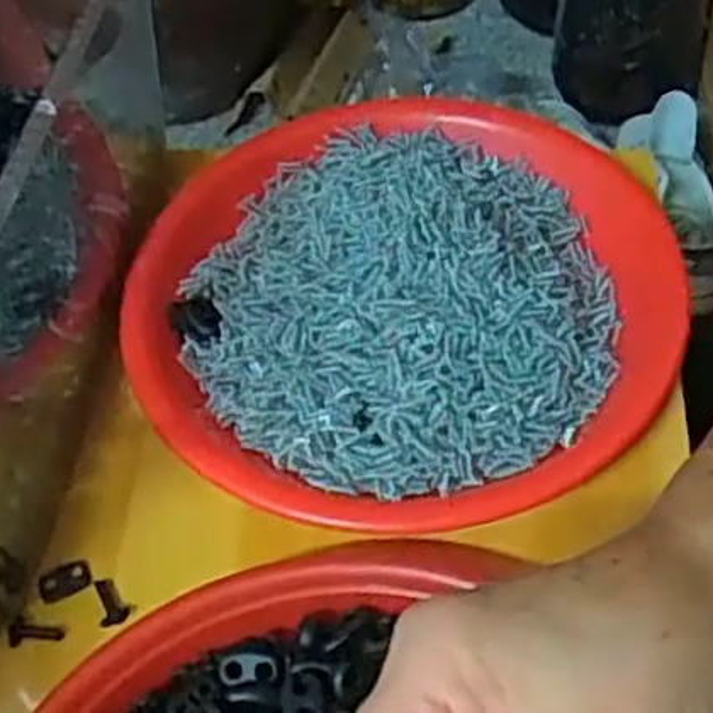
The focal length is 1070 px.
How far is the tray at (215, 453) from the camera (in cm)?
45.0
